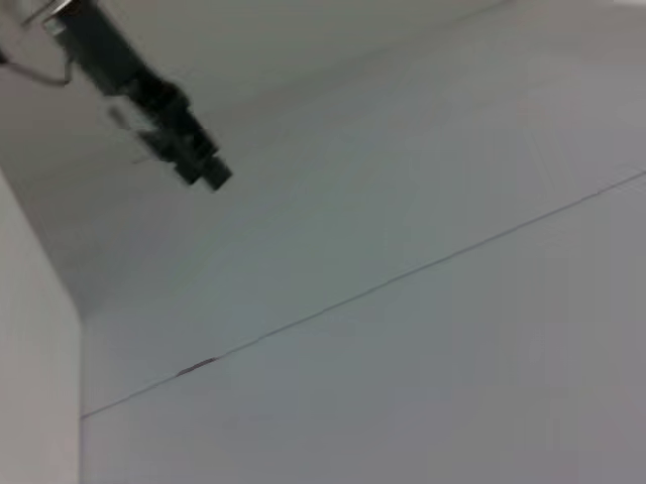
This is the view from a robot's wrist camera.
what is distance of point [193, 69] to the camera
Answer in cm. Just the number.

121.6

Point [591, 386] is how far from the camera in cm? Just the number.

56.2

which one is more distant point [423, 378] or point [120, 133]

point [120, 133]

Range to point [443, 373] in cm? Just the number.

64.2

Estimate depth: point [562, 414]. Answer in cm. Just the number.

55.0

